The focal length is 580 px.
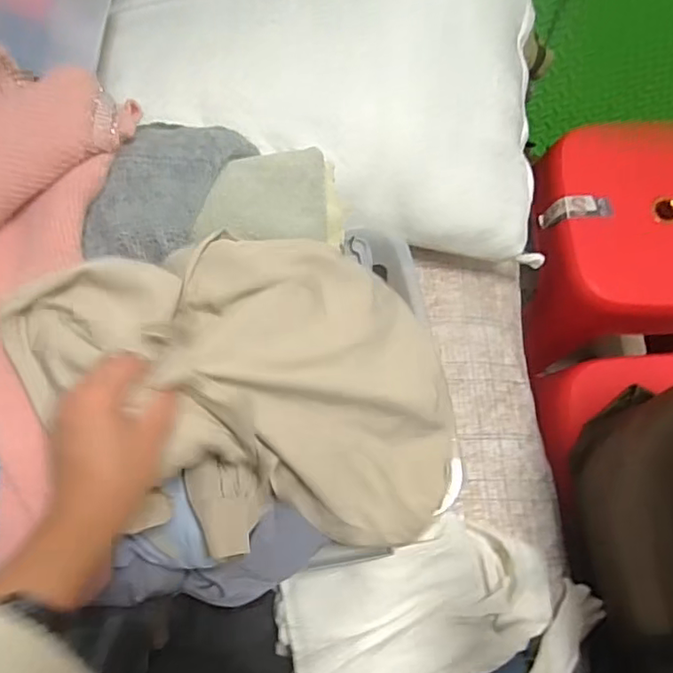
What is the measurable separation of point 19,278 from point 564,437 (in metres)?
0.663

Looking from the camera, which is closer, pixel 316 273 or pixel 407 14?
pixel 316 273

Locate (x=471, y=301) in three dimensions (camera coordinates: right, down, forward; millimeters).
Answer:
(173, -44, 774)

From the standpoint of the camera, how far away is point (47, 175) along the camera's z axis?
1.631ft

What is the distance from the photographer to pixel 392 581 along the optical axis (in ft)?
1.958

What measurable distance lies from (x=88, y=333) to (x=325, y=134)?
356mm

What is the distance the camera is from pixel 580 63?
1.039 meters

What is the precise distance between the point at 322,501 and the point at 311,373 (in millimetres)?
123

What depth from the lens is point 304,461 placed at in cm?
48.0

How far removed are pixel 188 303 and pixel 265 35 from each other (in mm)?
376

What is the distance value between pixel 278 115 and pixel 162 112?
12.8 cm

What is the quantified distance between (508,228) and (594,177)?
0.262m

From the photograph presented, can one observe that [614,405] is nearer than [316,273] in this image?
No

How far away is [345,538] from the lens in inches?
20.58

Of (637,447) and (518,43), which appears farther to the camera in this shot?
(518,43)

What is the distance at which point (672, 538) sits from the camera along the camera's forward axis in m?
0.516

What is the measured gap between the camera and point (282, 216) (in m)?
0.529

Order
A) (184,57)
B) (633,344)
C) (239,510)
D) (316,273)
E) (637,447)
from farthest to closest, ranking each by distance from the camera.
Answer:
(633,344), (184,57), (637,447), (316,273), (239,510)

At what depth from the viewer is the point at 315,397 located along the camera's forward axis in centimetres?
46.1

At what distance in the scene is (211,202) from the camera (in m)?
0.523

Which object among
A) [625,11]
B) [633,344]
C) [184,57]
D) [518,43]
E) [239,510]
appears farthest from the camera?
[633,344]

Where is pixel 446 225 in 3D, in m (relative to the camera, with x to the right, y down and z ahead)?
(0.127, -0.129, 0.705)

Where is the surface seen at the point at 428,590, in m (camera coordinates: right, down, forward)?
(0.094, 0.262, 0.590)
